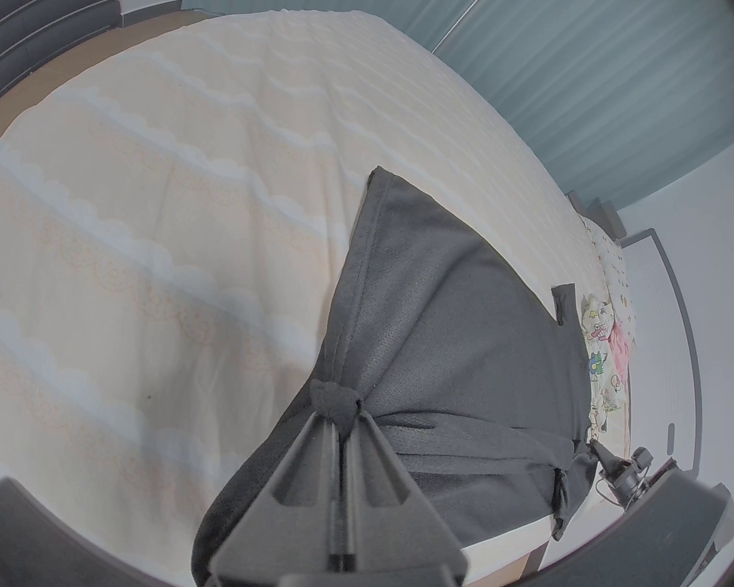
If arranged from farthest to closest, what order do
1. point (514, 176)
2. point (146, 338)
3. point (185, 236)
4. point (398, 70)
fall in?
point (514, 176), point (398, 70), point (185, 236), point (146, 338)

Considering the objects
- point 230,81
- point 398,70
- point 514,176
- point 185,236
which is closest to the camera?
point 185,236

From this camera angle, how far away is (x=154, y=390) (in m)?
0.082

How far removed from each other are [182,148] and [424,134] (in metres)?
0.306

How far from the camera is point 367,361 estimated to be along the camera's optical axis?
0.134 m

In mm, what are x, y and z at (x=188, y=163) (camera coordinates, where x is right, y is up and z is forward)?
(-116, 87, 121)

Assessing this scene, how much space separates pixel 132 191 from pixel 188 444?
145 millimetres

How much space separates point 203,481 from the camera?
0.263 feet

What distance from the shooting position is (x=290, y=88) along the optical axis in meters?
0.194

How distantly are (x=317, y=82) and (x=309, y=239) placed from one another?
22.1 cm

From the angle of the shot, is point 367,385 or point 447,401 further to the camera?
point 447,401

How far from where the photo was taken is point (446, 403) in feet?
0.530

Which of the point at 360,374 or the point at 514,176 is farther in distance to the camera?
the point at 514,176

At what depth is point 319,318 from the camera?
139mm

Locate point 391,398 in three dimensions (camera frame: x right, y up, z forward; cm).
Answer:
(1.5, -6.2, 13.8)

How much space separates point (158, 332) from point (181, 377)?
2.5cm

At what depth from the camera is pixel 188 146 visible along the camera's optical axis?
0.407ft

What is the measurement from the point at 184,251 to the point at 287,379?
9.0 cm

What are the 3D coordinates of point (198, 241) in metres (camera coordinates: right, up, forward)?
(-0.094, 0.029, 0.114)

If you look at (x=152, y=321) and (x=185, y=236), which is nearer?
(x=152, y=321)

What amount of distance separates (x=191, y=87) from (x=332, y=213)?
176 millimetres

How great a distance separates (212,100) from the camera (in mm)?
143

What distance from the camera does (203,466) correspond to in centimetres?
8.3
